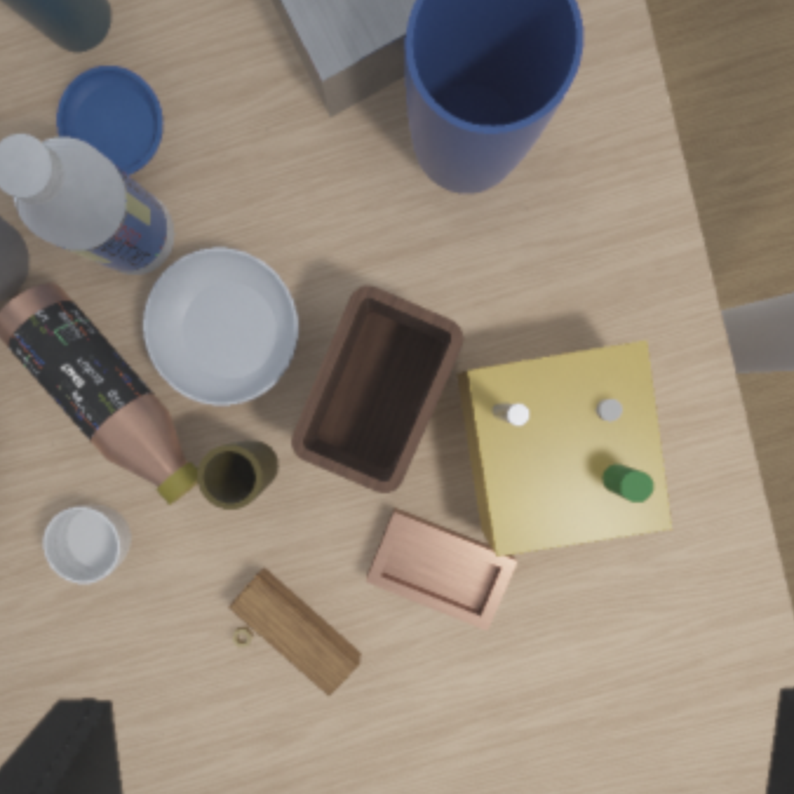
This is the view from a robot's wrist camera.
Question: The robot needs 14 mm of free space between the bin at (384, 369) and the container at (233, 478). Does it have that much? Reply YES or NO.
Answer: YES

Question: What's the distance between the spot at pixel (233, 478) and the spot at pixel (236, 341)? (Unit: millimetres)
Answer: 95

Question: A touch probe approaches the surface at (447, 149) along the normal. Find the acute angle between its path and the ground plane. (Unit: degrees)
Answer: 2

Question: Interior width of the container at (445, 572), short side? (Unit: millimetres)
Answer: 37

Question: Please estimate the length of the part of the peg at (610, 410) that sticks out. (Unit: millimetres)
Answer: 7

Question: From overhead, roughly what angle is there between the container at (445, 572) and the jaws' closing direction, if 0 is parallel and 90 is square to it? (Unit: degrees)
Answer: 23

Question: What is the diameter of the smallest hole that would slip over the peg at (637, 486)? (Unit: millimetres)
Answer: 18

